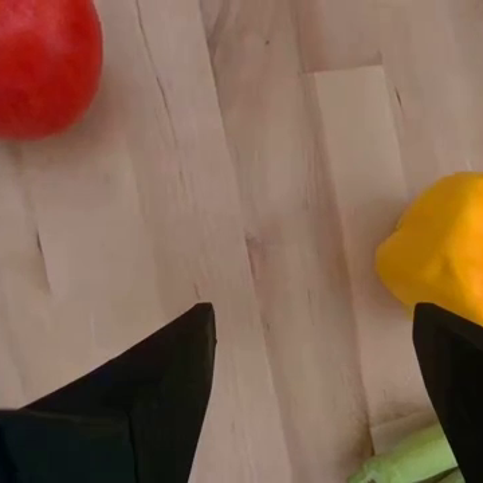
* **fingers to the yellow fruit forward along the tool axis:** 0.057 metres
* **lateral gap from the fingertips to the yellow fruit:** right by 0.064 metres
